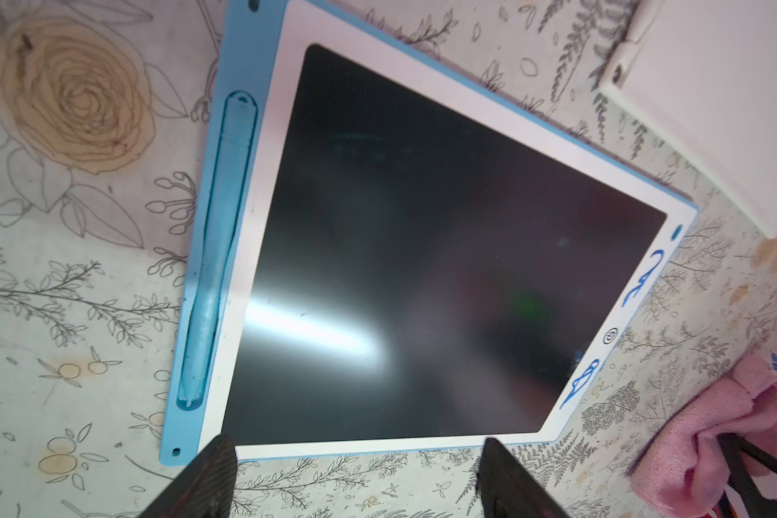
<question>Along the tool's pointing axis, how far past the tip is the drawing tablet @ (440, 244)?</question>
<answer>8.2 cm</answer>
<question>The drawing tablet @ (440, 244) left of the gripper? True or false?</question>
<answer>false</answer>
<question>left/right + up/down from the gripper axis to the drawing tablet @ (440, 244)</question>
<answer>right by 3.6 cm, up by 2.3 cm</answer>
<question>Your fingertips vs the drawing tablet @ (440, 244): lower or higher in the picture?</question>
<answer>lower</answer>
